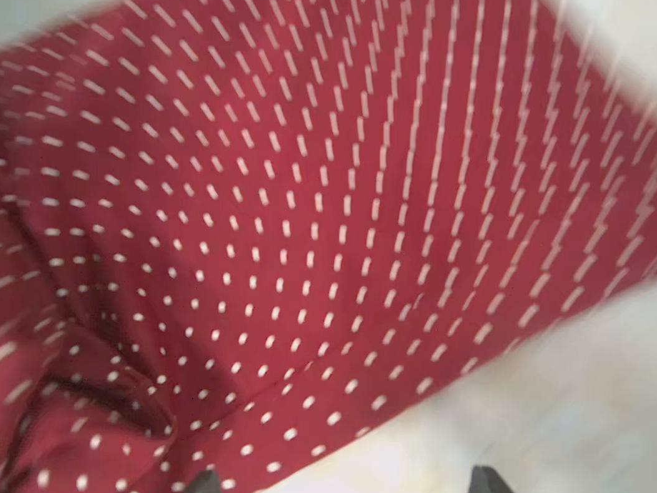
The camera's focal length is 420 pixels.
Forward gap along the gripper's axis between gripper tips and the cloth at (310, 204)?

Approx. 10.6 cm

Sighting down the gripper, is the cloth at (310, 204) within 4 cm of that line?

Yes

